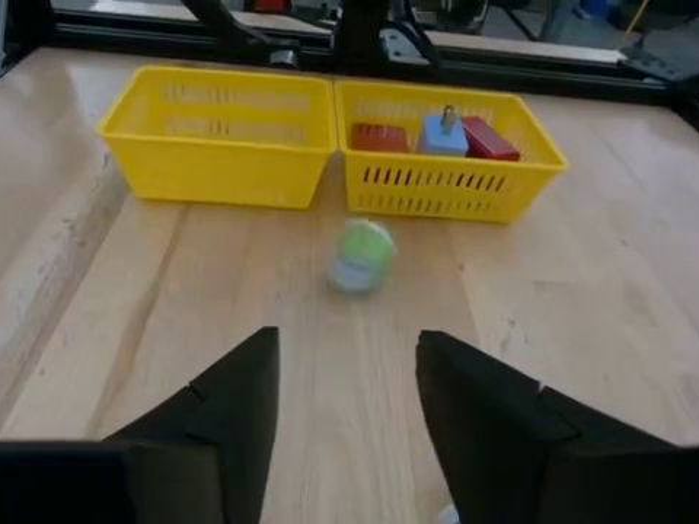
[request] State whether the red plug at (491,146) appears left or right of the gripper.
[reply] right
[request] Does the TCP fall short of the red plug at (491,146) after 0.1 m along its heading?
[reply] yes
